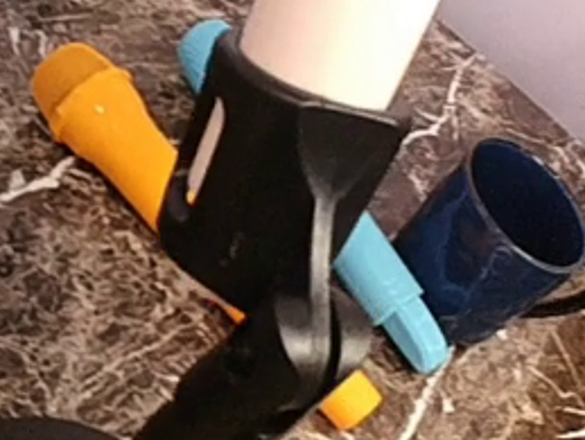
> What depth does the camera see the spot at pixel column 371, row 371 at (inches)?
16in
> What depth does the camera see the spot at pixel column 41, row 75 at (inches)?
14in
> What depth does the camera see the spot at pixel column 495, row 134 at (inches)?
24in
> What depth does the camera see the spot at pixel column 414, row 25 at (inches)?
5in
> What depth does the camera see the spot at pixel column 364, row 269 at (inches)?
16in
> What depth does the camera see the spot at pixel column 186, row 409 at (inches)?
6in
